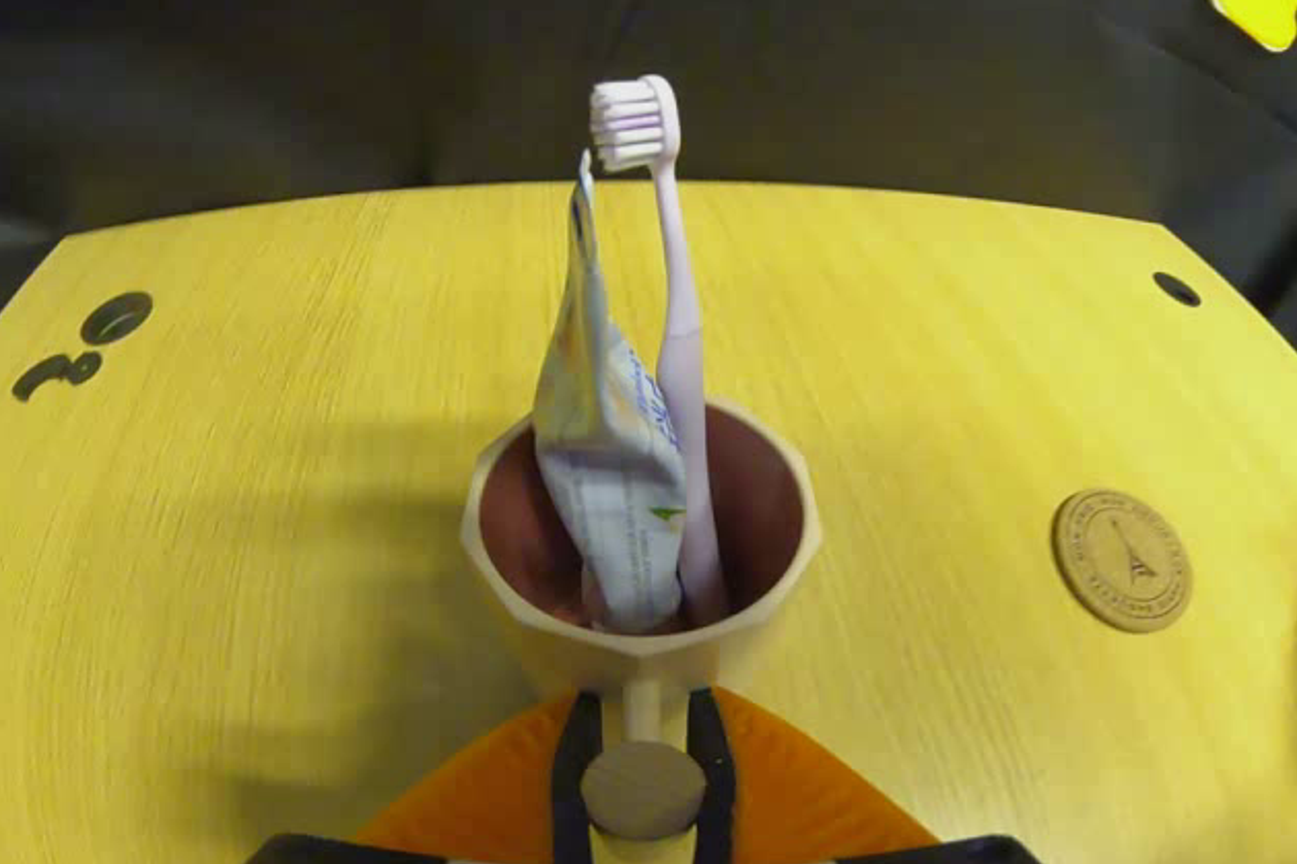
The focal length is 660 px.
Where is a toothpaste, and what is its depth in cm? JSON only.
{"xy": [603, 423], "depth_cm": 12.2}
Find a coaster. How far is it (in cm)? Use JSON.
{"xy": [1124, 568], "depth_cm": 25.2}
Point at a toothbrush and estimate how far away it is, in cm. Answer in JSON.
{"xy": [629, 104], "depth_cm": 12.3}
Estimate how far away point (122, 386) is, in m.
0.272
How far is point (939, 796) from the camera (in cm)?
17.8
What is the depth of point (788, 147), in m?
0.428
